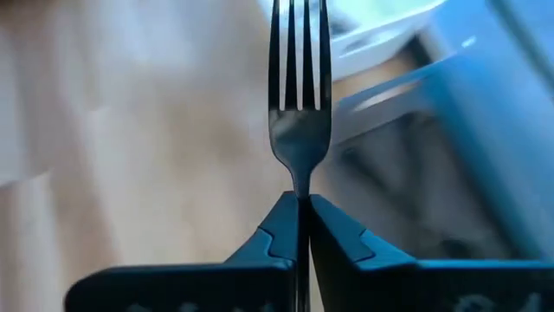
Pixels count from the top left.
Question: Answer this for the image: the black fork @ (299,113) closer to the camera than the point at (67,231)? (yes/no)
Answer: Yes

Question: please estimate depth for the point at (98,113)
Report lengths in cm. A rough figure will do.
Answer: 24 cm

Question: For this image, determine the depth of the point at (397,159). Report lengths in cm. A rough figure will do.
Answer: 25 cm

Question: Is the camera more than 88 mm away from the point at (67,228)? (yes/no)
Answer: Yes

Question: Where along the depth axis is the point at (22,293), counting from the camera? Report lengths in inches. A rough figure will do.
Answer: 8 in

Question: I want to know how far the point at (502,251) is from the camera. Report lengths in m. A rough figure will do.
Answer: 0.23 m

